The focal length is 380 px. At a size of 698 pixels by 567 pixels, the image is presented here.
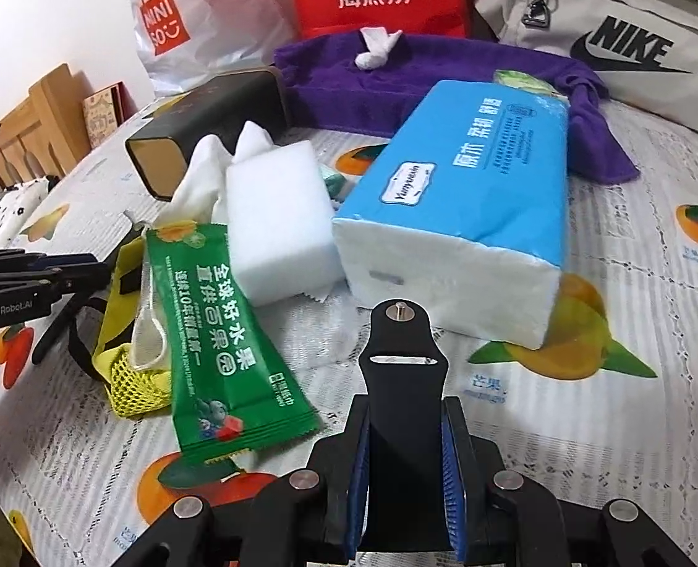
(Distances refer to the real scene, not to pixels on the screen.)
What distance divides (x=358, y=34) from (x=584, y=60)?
0.910 ft

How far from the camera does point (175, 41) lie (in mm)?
412

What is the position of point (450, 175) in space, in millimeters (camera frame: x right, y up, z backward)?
(39, 43, -143)

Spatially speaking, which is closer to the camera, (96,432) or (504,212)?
(504,212)

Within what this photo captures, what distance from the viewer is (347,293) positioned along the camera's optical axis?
187mm

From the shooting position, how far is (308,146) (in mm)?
198

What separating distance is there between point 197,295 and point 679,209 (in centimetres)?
30.7

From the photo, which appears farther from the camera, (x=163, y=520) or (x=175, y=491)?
(x=175, y=491)

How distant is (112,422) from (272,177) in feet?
0.498

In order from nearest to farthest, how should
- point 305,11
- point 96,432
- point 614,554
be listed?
point 614,554
point 96,432
point 305,11

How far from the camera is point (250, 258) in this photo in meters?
0.162

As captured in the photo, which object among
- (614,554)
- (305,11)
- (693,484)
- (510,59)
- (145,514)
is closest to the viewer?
(614,554)

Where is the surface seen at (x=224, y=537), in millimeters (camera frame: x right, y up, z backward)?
(-28, -51, -62)

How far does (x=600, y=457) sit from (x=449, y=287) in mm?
92

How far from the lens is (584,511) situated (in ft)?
0.192

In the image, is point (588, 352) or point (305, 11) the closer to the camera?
point (588, 352)

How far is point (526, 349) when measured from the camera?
15.0cm

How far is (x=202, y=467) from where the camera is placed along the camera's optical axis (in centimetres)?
14.1

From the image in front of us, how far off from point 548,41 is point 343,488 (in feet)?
1.501

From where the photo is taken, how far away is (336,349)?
167mm

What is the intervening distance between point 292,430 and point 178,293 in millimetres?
79

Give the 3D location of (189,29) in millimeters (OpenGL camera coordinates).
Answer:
(-227, 340, -395)

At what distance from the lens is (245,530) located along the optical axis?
0.192 ft
